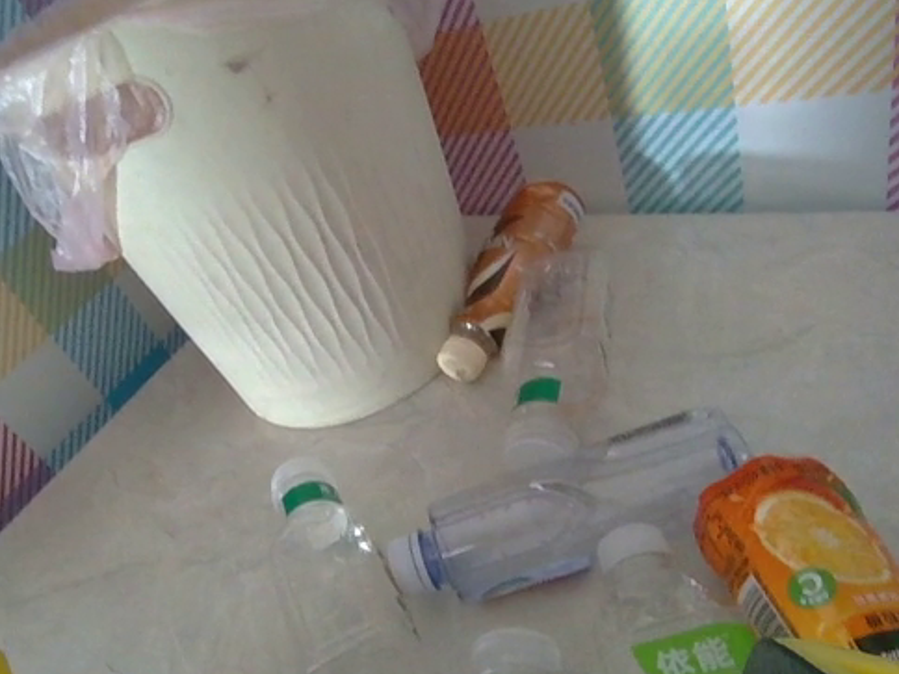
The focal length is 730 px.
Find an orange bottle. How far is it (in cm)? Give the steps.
Pixel: (781, 526)
Endpoints: (761, 632), (887, 548)
Size in the image = sqrt((887 - 761)^2 + (632 - 548)^2) = 151 px
Actual size: about 5.6 cm
Distance = focal length * actual size / size in the image = 730 * 5.6 / 151 = 27.1 cm
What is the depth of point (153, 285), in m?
0.495
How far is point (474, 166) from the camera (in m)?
0.652
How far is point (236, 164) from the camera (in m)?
0.398
